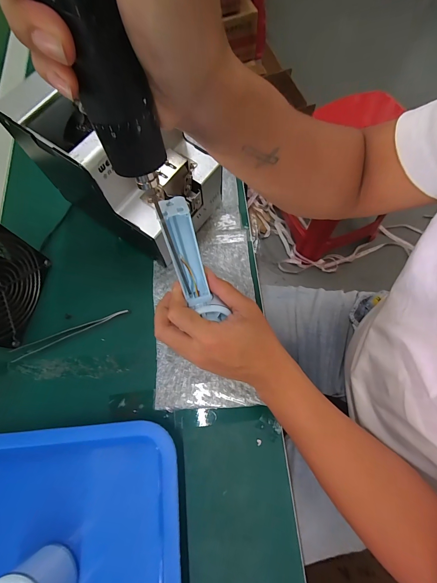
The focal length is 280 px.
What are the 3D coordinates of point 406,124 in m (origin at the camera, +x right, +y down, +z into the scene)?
(0.162, -0.143, 0.240)

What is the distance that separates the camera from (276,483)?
0.938 feet

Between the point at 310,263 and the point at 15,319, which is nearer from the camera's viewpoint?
the point at 15,319

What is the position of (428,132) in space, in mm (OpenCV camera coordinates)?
(172, -130, 228)

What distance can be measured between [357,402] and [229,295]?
0.748 feet

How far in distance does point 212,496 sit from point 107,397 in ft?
0.50

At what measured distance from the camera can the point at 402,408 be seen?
298 millimetres

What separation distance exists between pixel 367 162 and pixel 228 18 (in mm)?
1366

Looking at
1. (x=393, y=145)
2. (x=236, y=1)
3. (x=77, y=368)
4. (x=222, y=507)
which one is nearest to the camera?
(x=393, y=145)

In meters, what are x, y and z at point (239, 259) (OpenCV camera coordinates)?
(0.027, -0.042, 0.363)

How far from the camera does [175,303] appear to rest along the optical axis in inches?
10.40

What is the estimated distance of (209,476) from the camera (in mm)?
291

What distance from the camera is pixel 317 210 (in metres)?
0.29

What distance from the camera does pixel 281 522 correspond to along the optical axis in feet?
0.90

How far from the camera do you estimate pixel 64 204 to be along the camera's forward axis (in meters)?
0.37

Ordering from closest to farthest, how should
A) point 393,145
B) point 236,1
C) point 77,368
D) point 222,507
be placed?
point 393,145
point 222,507
point 77,368
point 236,1

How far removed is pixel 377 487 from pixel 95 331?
1.088 ft

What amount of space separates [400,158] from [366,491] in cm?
30.0

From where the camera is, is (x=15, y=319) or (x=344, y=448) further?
(x=15, y=319)

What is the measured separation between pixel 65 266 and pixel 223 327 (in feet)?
0.80

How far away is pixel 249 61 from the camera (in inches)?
51.27

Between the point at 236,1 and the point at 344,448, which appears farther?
the point at 236,1

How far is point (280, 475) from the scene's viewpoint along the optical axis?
28.8 centimetres
